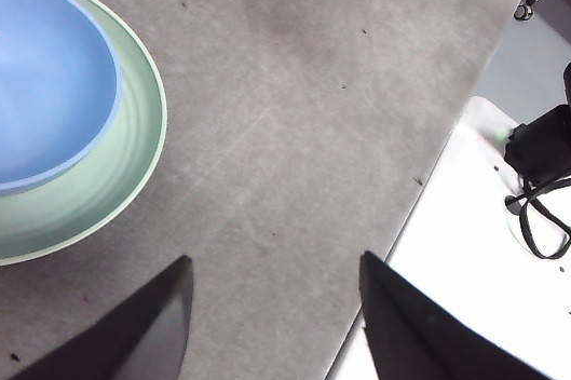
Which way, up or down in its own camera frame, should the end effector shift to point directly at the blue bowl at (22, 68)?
Up

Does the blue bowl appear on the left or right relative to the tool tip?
Left

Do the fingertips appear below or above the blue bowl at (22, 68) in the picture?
Below

